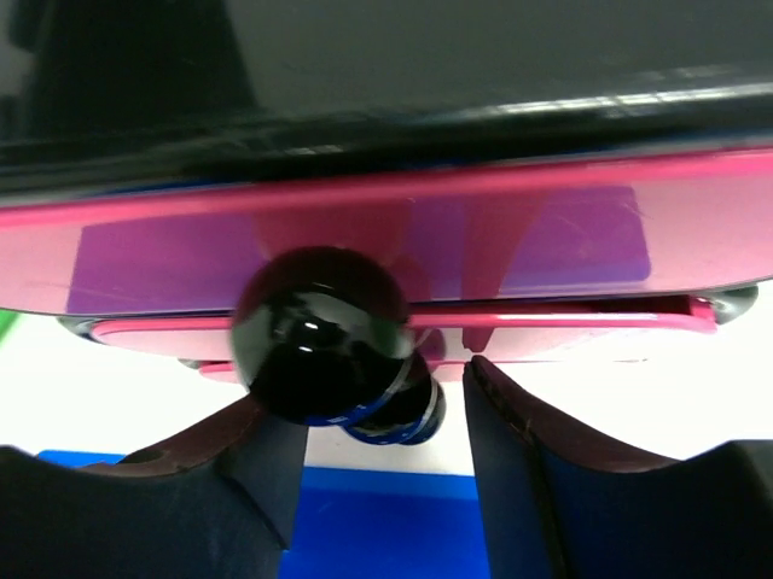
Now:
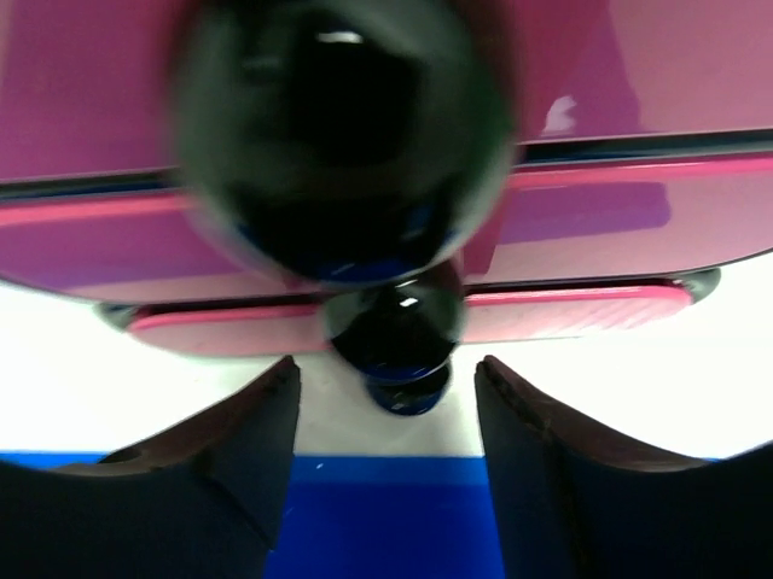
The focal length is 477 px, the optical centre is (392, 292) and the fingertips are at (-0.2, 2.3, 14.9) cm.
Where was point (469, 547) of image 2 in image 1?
[463, 549]
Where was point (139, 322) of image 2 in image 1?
[205, 367]
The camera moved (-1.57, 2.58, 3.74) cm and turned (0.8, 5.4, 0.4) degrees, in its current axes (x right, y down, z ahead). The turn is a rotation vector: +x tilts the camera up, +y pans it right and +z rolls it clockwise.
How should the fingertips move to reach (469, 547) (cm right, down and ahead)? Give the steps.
Same point in image 1: (463, 549)
Lens distortion: small
With the camera's turn undone = (463, 549) rotated by (-0.8, -5.4, -0.4) degrees = (420, 555)
Shift in x = 420 - 469 = -49 px
Pixels from centre = 420 - 392 = 28 px
Depth = (focal length × move right - pixels from centre × move ahead) / shift = (477 × (-1.57) - 28 × 3.74) / (-49) = (-748.89 - 104.72) / (-49) = -853.61 / (-49) = 17.4 cm
Right of the camera = (x - centre x) × depth / focal length = (469 - 392) × 17.4 / 477 = 2.8 cm
Down from the camera = (y - centre y) × depth / focal length = (547 - 292) × 17.4 / 477 = 9.3 cm
Offset = (right, down, depth) - fingertips = (2.8, 9.3, 17.4) - (-0.2, 2.3, 14.9) = (3.0, 7.0, 2.5) cm
Between the fingers? no
